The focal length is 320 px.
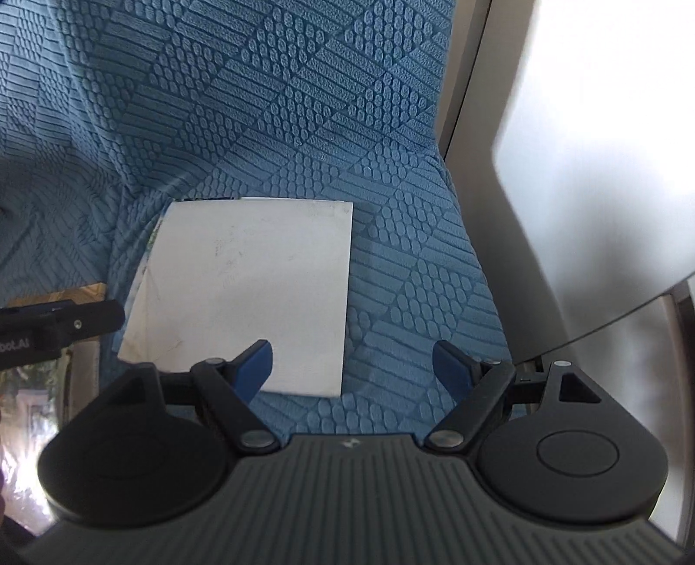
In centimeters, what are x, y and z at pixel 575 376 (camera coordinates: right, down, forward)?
(6.5, 3.0, 7.5)

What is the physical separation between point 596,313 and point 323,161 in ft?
1.01

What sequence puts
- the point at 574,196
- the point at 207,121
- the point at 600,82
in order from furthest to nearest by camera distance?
the point at 207,121, the point at 574,196, the point at 600,82

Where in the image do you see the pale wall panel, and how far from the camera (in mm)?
[586,174], 189 mm

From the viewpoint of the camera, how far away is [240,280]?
268mm

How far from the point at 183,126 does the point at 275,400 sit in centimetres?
28.0

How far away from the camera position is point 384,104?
28.6cm

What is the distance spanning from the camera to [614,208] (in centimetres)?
17.2

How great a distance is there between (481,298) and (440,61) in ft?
0.70

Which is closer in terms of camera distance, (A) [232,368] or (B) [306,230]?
(A) [232,368]

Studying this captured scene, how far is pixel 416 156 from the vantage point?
1.061 ft

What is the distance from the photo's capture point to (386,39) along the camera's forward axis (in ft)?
0.74

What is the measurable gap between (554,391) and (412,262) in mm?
212

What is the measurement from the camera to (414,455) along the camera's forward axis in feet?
0.17

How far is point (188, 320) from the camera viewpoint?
250 millimetres

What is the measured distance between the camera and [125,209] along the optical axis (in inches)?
12.14

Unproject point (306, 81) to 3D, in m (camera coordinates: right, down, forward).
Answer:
(-0.046, -0.184, 0.271)
